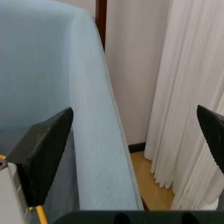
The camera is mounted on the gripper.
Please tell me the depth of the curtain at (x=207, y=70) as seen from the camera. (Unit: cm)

Maybe 62.1 cm.

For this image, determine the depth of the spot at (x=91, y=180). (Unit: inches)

The camera is 10.7 in from the spot at (x=91, y=180).

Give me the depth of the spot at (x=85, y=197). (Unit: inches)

It's 10.8 in away.

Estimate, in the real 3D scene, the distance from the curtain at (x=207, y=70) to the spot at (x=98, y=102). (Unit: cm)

Roughly 52.5 cm.

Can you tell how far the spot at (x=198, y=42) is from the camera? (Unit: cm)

63.6 cm.

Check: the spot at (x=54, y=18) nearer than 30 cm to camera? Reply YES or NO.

NO

